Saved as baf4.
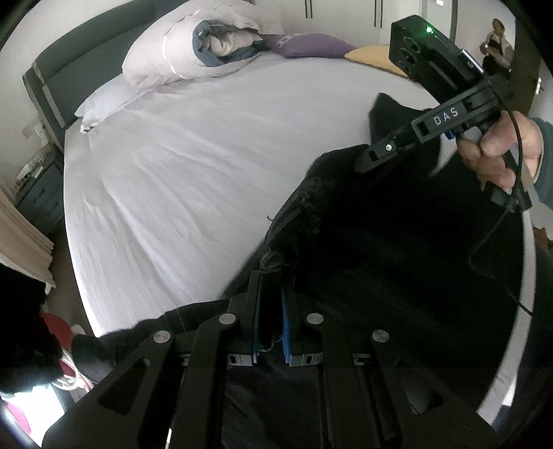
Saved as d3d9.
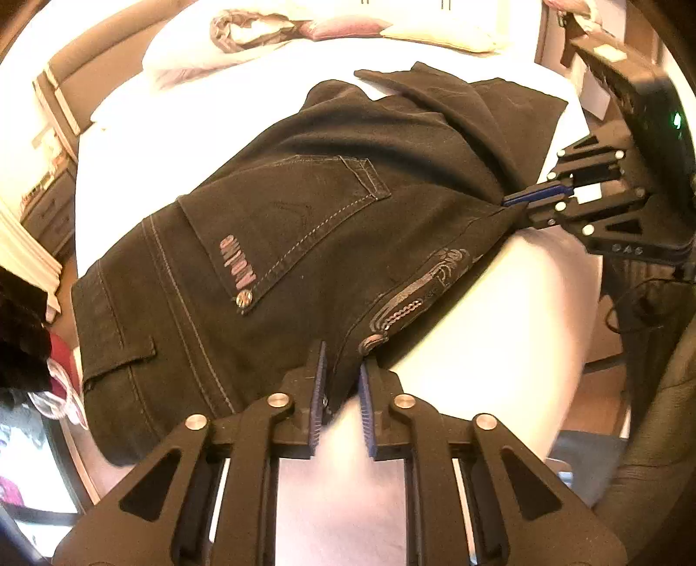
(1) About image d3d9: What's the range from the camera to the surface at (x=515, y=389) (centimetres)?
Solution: Close to 12.0 centimetres.
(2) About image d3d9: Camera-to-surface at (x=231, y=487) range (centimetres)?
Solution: Somewhere near 4.3 centimetres.
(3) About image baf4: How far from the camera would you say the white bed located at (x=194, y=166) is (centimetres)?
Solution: About 33.0 centimetres from the camera.
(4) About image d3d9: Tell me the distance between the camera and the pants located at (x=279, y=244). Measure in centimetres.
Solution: Around 13.5 centimetres.
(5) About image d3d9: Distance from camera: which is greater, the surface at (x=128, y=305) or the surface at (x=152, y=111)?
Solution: The surface at (x=152, y=111) is the more distant one.
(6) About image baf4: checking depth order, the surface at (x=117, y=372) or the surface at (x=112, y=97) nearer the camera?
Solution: The surface at (x=117, y=372) sits closer.
